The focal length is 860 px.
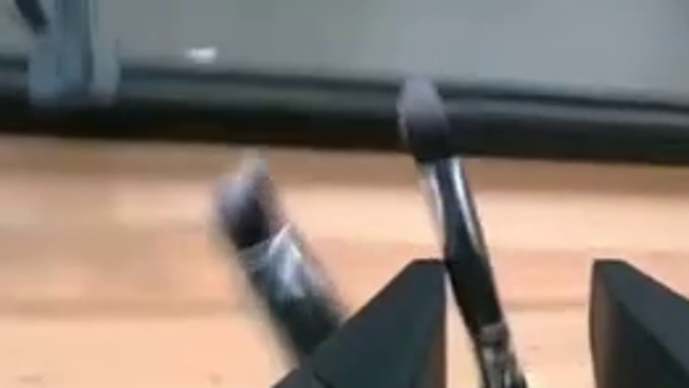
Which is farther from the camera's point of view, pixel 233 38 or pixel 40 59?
pixel 233 38

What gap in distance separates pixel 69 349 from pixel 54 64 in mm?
87

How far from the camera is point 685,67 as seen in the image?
2104 millimetres

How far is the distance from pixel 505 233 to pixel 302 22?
1795 mm

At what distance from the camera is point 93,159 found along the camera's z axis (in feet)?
0.866

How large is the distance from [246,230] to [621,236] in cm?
19.2

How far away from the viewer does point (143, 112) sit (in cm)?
26.9

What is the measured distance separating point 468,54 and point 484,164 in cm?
176.8

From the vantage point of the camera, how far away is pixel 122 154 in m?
0.268

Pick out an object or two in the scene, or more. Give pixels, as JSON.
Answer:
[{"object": "brush", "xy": [479, 331]}]

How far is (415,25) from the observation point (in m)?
2.070

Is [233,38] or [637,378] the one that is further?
[233,38]

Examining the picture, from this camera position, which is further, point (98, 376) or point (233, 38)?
point (233, 38)

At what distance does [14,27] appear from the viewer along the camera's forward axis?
1.830 metres

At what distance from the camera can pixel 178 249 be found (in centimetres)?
24.1

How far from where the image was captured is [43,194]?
9.88 inches

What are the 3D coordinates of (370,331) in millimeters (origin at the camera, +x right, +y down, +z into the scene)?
(3, 13, 85)

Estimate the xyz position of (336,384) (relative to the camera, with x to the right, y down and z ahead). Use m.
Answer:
(0.000, 0.016, 0.073)
